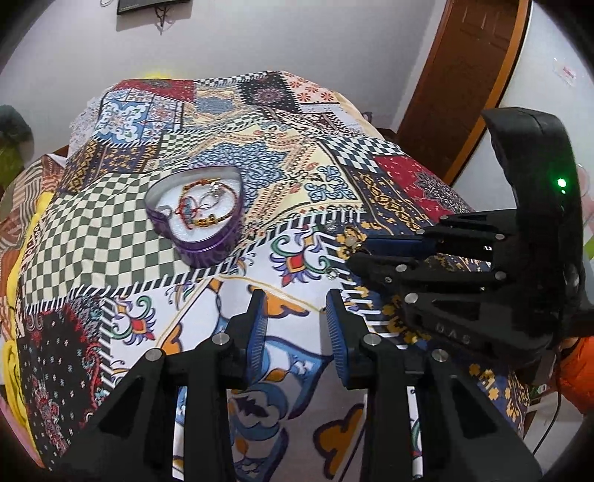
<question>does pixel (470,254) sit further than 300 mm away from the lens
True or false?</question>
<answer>False</answer>
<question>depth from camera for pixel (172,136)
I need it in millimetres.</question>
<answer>Estimated at 366 mm.</answer>
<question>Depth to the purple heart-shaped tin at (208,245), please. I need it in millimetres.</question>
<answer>It's about 164 mm away.</answer>
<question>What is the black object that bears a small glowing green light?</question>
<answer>It is a black robotic gripper.</answer>
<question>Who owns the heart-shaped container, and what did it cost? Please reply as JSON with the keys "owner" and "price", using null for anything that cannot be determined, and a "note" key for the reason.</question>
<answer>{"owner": null, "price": null, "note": "The photo does not show who owns the container or what it cost."}</answer>
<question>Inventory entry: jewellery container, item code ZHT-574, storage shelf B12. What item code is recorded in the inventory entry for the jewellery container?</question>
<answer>ZHT-574</answer>
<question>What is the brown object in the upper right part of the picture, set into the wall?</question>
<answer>It is a brown door.</answer>
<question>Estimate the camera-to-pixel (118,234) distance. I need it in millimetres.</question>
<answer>That's 180 mm.</answer>
